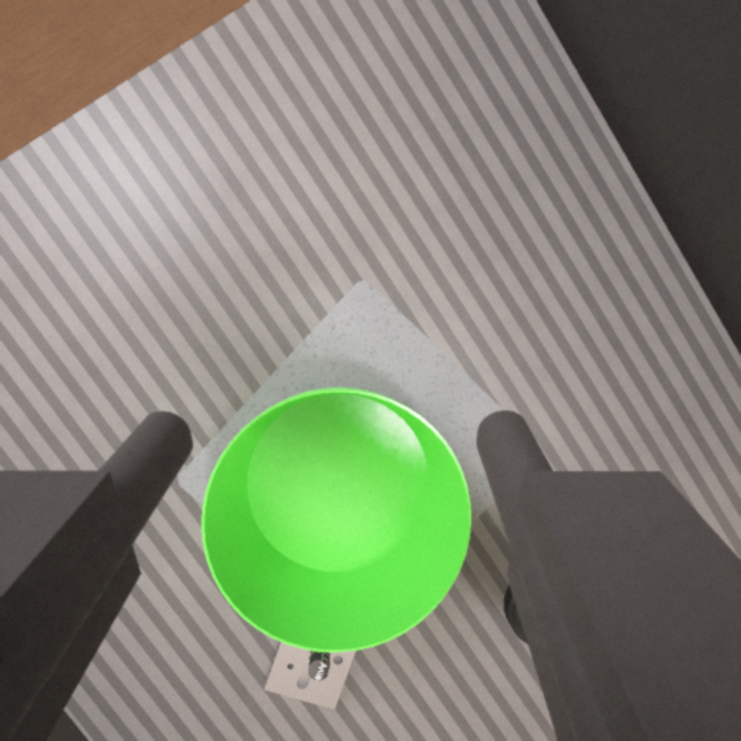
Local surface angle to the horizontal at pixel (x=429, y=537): 80°
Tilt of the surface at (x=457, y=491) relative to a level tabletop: 86°
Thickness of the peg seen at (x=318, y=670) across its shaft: 1 inch
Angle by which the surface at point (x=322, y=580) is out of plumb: 12°
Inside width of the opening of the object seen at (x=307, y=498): 9 inches
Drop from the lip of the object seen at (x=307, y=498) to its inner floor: 4 inches
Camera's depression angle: 85°
